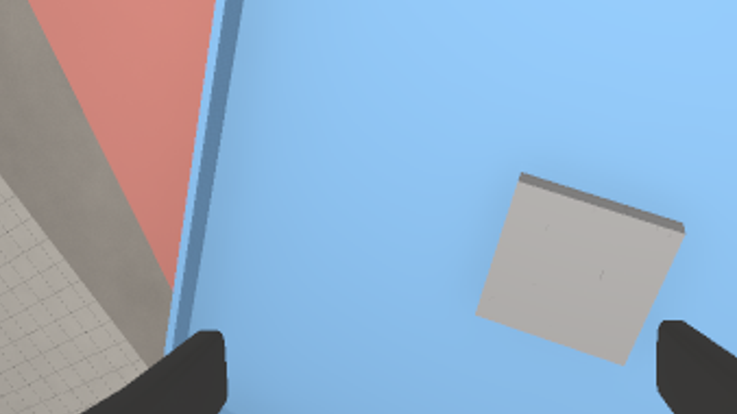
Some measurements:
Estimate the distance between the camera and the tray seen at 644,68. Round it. 18cm
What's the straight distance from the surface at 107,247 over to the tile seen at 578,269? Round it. 19cm
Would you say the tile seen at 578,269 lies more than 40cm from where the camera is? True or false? false
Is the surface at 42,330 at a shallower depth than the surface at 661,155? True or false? false
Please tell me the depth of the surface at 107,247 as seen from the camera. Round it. 29cm
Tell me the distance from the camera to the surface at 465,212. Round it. 22cm
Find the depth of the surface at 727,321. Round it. 21cm
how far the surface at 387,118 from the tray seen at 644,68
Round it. 8cm
